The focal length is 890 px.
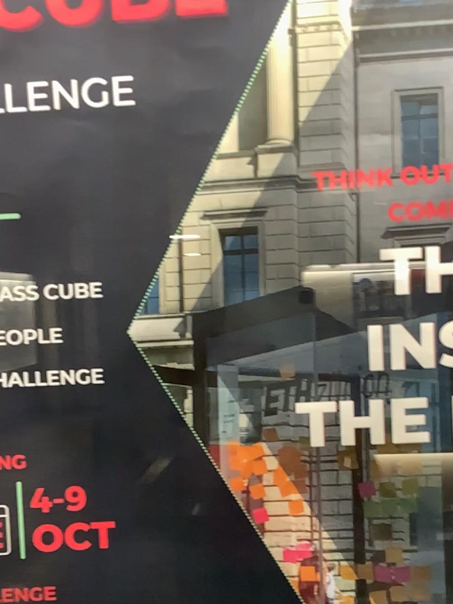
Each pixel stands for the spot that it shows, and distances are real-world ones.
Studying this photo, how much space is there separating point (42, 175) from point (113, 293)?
152 mm

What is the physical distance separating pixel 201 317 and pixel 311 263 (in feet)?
0.44

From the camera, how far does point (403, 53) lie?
961 millimetres

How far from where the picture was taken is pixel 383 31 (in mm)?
961

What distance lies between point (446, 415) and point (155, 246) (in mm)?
371

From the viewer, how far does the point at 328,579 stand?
3.21 ft

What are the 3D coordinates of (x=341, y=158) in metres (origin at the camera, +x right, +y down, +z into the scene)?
(0.12, -0.15, 0.97)

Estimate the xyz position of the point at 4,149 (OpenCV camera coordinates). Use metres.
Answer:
(-0.25, -0.17, 1.01)

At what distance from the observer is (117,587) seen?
101 centimetres

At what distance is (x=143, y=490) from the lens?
100cm

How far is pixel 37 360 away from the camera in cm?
101

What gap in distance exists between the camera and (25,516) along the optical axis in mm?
1013

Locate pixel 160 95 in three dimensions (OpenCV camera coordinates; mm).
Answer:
(-72, -225, 991)

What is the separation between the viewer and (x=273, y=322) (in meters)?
0.98

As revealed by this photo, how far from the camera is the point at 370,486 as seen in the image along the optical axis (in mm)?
973
